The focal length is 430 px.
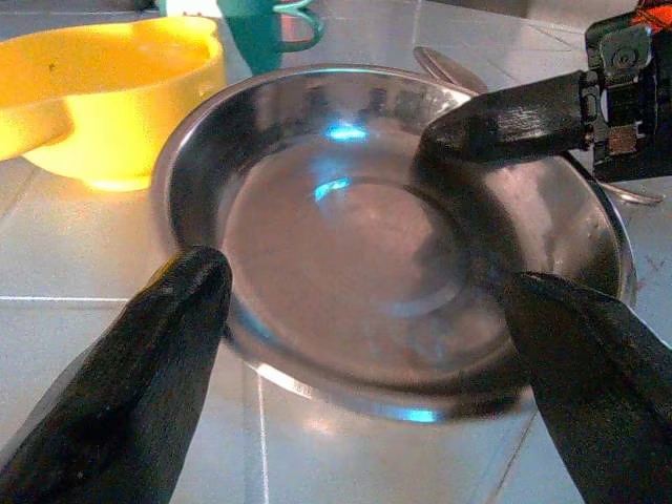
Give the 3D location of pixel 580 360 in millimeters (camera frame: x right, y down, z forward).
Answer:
(41, 19, 73)

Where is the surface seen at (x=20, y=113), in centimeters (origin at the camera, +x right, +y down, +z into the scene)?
(-10.9, -4.7, 14.5)

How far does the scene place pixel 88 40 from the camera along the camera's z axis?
22.5 cm

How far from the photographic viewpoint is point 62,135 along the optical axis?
0.519 feet

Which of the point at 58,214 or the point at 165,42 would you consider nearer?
the point at 58,214

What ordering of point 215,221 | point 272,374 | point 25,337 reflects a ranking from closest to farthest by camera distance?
point 272,374 < point 25,337 < point 215,221

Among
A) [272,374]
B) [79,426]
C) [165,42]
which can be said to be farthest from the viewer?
[165,42]

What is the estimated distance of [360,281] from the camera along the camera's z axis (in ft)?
0.535

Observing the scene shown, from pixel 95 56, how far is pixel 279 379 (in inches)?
8.54

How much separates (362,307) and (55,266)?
0.118 meters

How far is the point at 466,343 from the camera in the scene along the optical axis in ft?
0.479

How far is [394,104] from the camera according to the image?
0.208m

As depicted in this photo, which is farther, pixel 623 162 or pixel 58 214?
pixel 58 214

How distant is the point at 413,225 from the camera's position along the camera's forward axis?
0.190 meters

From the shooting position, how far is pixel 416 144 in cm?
21.0

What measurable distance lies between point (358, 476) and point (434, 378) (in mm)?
39

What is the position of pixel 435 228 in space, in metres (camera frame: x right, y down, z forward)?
(0.043, -0.010, 0.191)

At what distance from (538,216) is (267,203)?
0.114 m

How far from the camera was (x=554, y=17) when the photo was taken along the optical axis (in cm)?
47.3

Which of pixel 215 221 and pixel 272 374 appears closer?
pixel 272 374

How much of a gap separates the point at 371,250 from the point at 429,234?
0.030 metres

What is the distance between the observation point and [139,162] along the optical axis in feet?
0.586
